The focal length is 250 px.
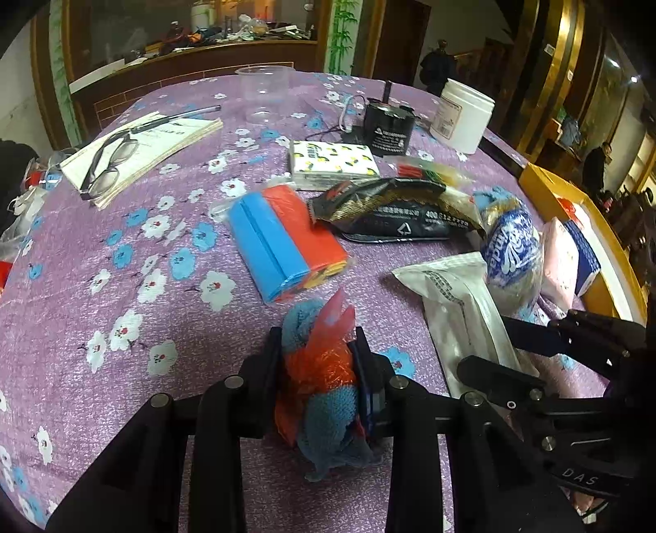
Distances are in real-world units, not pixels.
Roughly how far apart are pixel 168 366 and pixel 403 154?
0.981 feet

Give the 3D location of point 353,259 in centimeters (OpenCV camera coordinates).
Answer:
(2.5, -0.7, 16.4)

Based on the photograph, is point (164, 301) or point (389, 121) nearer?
point (164, 301)

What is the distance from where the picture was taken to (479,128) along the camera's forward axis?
28.0 centimetres

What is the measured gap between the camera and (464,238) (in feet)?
0.617

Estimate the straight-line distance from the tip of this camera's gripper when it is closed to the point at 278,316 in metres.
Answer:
0.023

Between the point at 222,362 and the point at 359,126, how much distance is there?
0.279 m

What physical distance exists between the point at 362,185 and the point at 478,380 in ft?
0.419

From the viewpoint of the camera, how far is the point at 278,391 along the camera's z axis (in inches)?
3.61

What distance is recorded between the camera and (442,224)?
162mm

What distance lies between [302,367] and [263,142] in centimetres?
24.1

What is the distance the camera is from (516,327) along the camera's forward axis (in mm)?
117

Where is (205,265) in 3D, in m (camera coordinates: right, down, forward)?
(-0.069, -0.003, 0.150)

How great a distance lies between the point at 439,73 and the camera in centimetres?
208.1

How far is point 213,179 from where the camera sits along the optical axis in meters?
0.203

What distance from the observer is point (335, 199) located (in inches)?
5.72

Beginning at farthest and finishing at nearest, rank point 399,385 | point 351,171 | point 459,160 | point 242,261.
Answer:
point 459,160, point 351,171, point 242,261, point 399,385

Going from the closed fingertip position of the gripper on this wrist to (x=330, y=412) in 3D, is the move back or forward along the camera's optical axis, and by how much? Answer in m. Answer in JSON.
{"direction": "back", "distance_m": 0.053}

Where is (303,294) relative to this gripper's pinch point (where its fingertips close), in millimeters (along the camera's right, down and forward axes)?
(-6, -21, 15)

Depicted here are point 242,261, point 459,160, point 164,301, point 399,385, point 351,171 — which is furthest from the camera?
point 459,160

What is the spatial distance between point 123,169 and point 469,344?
34.3cm

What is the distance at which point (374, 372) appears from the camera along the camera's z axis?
0.084m

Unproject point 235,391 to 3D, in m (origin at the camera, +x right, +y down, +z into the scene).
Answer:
(-0.026, 0.039, 0.072)

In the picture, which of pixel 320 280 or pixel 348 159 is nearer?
pixel 320 280

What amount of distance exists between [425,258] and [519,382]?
11.2 cm

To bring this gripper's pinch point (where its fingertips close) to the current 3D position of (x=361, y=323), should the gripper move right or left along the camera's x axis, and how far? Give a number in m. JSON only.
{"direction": "right", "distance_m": 0.026}

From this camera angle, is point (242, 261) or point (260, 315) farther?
point (242, 261)
